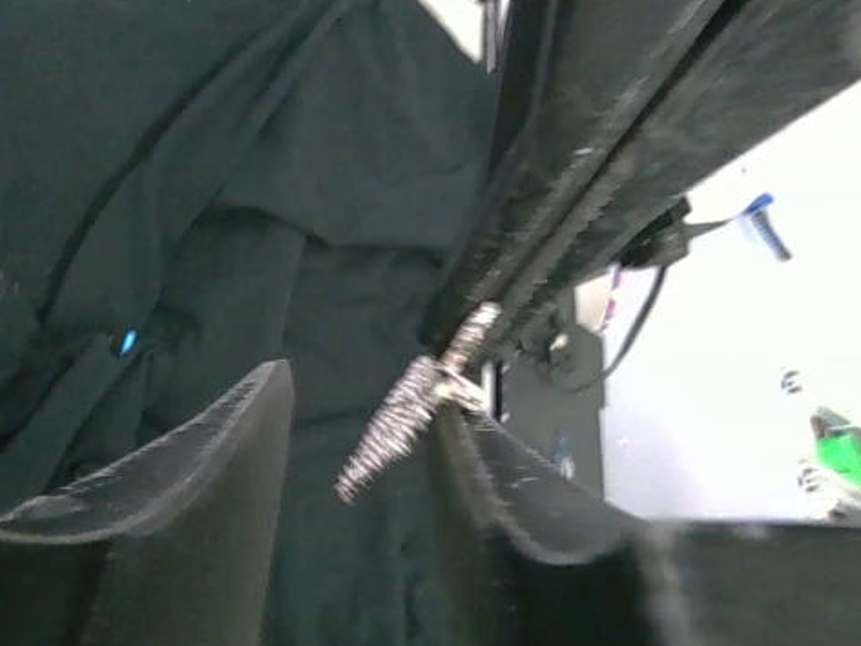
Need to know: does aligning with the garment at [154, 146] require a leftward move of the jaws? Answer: yes
